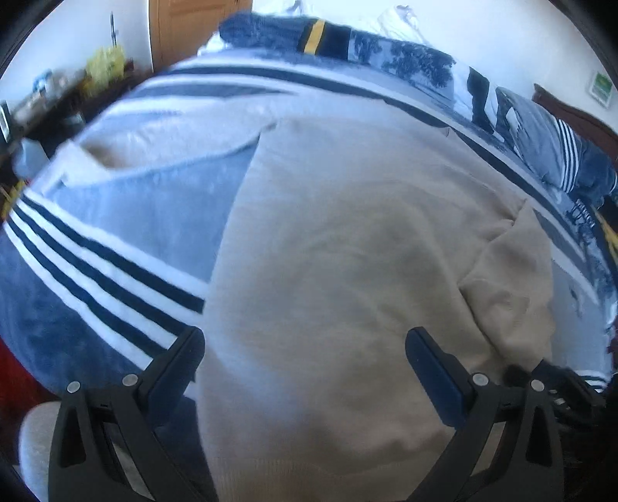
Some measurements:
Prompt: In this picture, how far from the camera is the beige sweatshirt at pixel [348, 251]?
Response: about 19.7 centimetres

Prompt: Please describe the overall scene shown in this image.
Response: A beige long-sleeved garment is spread out on a bed with a blue cover marked by dark and white stripes. Patterned pillows lie at the far side of the bed, and a cluttered surface is visible at the left. Dark gripper fingers extend into the view from the bottom.

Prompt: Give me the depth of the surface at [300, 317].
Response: about 16.5 centimetres

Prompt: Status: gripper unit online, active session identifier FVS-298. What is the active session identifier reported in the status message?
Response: The active session identifier is FVS-298.

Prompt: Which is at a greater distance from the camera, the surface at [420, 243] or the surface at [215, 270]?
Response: the surface at [420, 243]

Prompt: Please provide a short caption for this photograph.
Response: Beige sweatshirt laid on a bed

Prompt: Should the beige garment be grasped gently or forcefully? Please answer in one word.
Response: Gently

